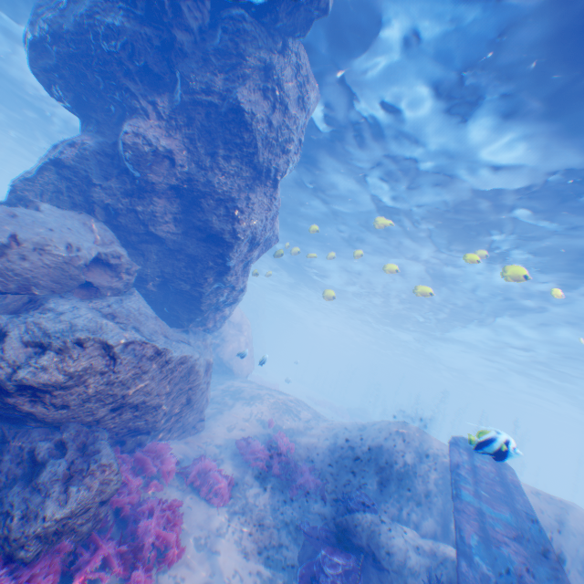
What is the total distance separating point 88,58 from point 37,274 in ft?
17.7

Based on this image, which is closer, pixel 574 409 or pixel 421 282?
pixel 421 282

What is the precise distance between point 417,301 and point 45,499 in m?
26.1

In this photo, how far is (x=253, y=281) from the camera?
156 feet

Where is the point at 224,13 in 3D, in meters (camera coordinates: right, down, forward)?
(-1.65, -6.75, 7.07)

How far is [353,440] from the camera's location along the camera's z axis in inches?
469

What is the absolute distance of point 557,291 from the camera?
1035cm

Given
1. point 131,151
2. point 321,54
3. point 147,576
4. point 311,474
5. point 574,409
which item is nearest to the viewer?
point 147,576

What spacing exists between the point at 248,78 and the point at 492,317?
2337 centimetres

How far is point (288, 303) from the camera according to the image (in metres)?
54.0

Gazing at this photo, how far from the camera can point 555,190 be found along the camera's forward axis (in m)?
9.98

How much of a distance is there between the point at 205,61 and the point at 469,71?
6861mm

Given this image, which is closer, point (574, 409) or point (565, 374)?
point (565, 374)

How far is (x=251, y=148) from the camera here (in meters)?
8.36

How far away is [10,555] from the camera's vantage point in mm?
4074

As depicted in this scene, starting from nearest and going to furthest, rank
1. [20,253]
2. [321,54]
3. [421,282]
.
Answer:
[20,253] → [321,54] → [421,282]

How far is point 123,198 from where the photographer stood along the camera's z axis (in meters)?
8.20

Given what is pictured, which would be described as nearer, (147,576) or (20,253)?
(147,576)

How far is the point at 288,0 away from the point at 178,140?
4.15 m

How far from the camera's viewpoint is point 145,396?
6.76 m

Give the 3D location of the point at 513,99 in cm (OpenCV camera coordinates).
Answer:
(599, -520, 790)

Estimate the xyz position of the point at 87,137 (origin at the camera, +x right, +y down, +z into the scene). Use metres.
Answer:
(-5.73, -4.33, 8.17)

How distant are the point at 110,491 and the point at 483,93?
1270cm
